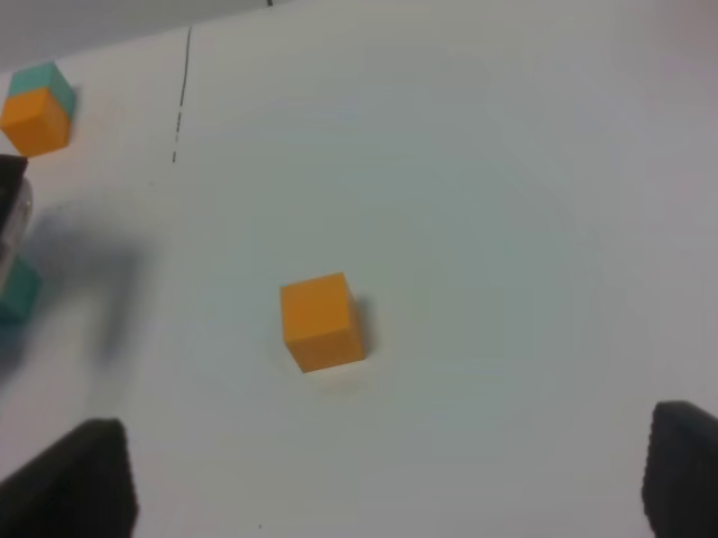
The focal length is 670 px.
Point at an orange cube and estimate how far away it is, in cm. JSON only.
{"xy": [321, 323], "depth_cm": 38.1}
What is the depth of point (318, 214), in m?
0.494
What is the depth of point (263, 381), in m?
0.411
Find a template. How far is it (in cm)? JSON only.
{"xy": [36, 110], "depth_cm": 59.2}
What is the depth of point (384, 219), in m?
0.478
